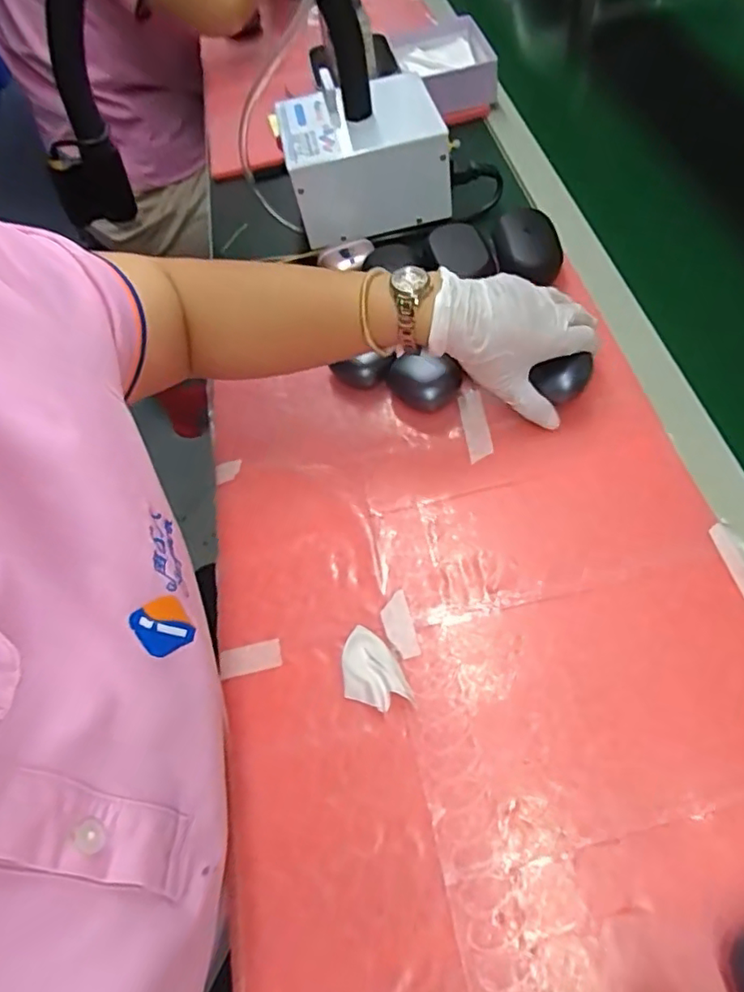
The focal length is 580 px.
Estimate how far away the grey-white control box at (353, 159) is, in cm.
60.0
